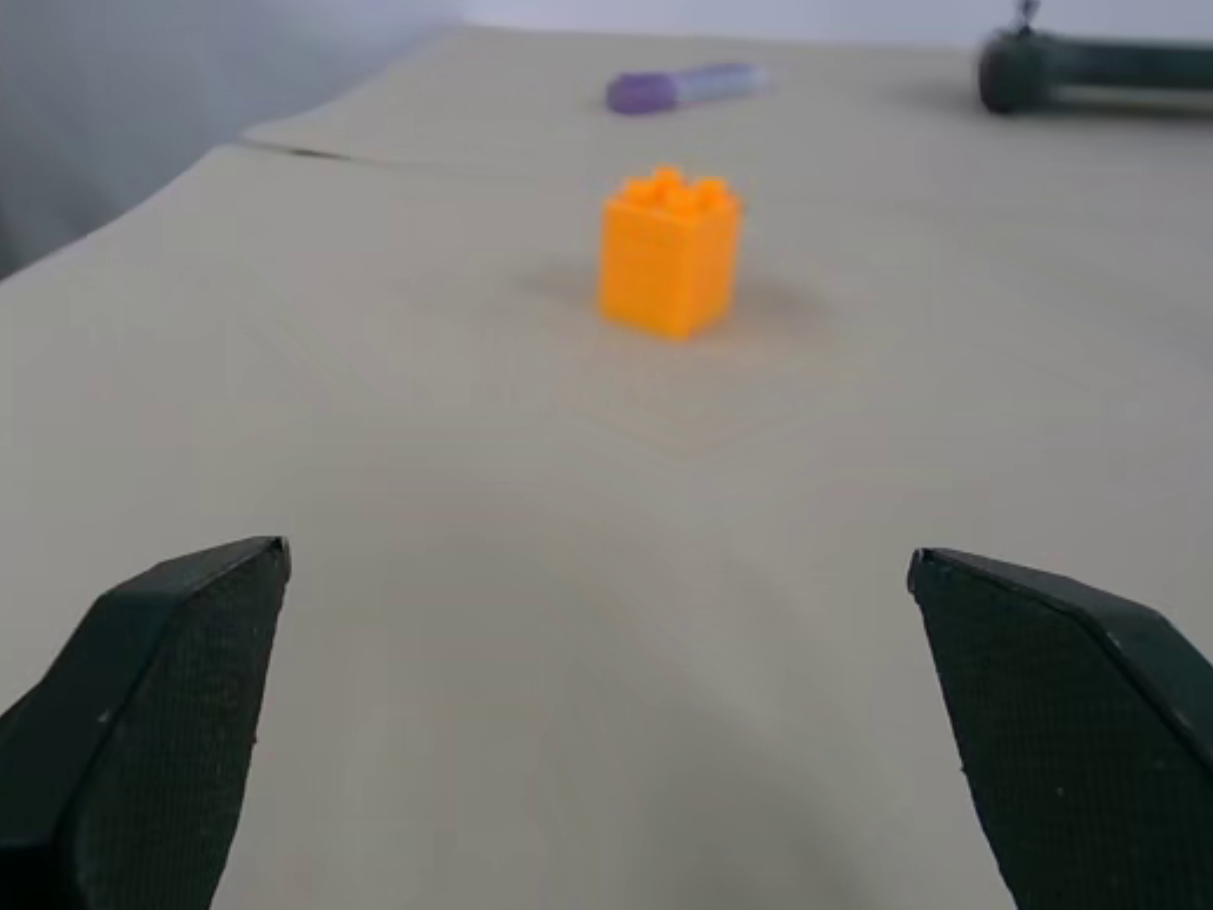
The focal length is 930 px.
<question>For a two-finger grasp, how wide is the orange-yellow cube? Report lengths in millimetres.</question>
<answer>Something like 42 mm.</answer>
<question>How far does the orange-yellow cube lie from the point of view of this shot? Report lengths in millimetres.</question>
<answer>The depth is 275 mm.</answer>
